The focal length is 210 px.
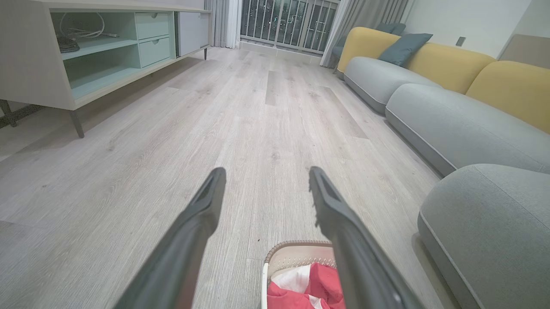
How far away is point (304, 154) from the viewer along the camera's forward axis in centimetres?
113.9

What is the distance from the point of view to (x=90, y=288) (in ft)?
1.54

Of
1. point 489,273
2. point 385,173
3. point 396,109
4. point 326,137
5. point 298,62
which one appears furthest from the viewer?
point 298,62

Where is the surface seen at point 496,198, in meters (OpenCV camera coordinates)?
(0.558, 0.127, 0.491)

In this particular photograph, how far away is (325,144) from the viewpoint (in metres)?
1.27

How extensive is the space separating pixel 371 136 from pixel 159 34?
63.68 inches

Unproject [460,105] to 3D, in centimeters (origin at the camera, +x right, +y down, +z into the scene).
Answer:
(110.3, -24.6, 118.4)

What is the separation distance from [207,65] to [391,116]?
6.560ft

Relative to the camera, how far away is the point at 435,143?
1205 mm

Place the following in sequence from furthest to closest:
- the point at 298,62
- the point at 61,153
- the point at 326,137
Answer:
the point at 298,62
the point at 326,137
the point at 61,153

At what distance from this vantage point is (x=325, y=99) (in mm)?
2104

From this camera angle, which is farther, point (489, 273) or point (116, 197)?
point (116, 197)

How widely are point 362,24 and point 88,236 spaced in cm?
437.9

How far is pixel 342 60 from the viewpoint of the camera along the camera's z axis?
9.971 feet

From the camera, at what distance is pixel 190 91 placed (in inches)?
64.52

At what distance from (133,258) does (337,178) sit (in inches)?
32.71

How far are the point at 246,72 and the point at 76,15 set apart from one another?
1.58m

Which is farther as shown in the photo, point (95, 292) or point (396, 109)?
point (396, 109)

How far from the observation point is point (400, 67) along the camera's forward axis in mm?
2316

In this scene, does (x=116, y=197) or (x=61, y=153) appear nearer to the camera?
(x=116, y=197)

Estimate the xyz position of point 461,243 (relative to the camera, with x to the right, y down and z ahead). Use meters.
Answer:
(0.510, 0.262, 0.539)

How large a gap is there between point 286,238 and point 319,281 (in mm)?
206

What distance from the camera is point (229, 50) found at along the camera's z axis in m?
3.48
